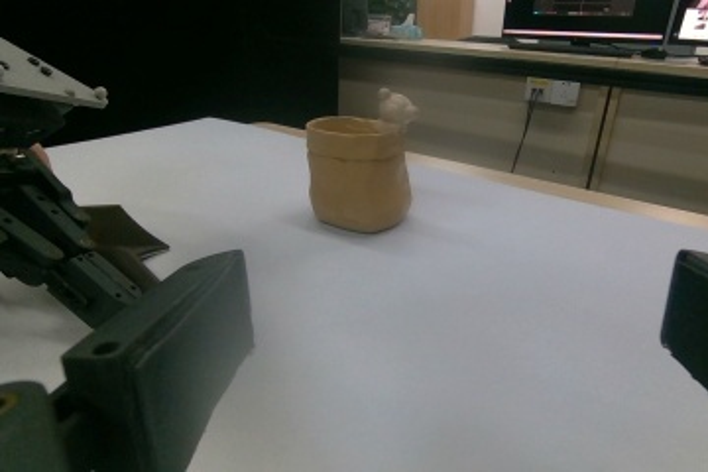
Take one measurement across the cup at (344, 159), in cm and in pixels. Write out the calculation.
Real size ~ 7.7 cm
Edge pixels: (307, 157), (406, 163)
Size in the image = sqrt((406 - 307)**2 + (163 - 157)**2) = 99 px
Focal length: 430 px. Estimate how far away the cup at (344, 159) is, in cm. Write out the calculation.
Depth = focal length * real size / size in the image = 430 * 7.7 / 99 = 33.4 cm
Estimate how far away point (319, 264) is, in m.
0.296
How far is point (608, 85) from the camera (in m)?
1.306
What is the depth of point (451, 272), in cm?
29.4
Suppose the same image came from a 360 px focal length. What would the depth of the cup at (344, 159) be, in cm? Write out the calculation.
Depth = focal length * real size / size in the image = 360 * 7.7 / 99 = 28.0 cm
